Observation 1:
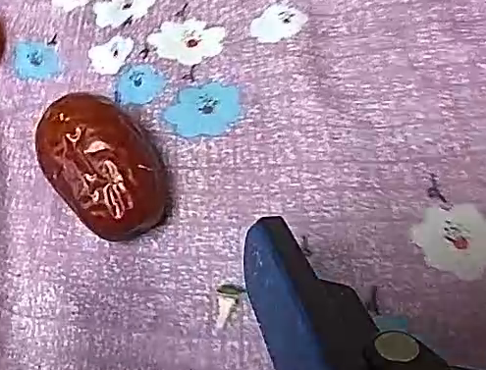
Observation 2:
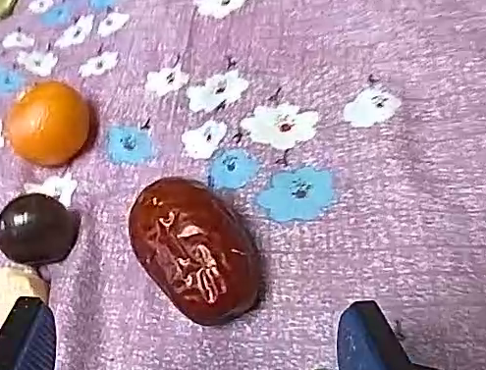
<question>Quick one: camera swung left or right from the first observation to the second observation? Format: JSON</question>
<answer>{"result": "left"}</answer>
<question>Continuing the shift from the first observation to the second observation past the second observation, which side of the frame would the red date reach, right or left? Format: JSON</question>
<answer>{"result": "right"}</answer>
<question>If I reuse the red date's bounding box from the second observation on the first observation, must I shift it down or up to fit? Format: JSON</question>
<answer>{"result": "up"}</answer>
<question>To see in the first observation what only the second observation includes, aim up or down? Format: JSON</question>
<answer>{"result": "up"}</answer>
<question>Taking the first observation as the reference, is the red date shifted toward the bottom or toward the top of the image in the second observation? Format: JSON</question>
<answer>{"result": "toward the bottom"}</answer>
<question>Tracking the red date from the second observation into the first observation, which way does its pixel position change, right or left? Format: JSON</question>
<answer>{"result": "left"}</answer>
